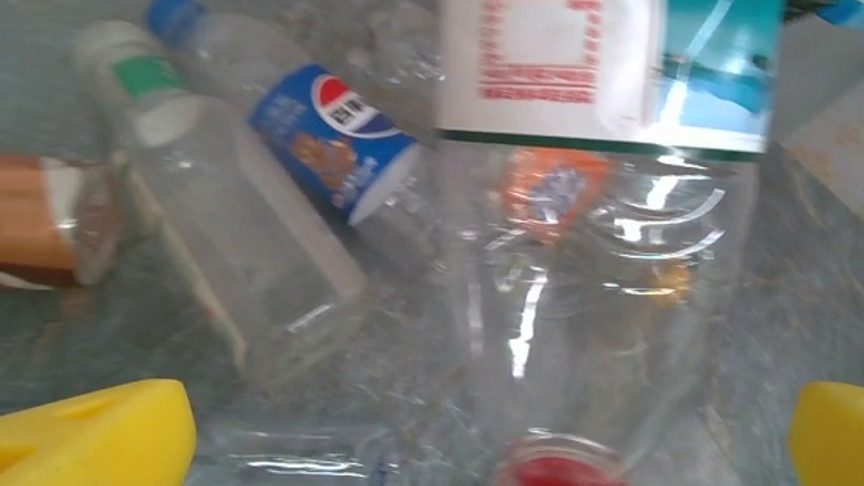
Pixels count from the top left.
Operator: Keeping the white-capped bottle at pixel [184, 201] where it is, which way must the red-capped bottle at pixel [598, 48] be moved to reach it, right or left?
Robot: left
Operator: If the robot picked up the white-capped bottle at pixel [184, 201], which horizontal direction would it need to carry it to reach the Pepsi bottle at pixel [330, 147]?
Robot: right
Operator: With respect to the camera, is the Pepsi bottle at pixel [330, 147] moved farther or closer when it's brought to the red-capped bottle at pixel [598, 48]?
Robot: closer
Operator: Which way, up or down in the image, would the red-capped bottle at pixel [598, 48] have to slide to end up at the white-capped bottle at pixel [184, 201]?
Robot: down
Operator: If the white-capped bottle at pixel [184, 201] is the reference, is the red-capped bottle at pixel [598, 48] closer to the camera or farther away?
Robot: closer
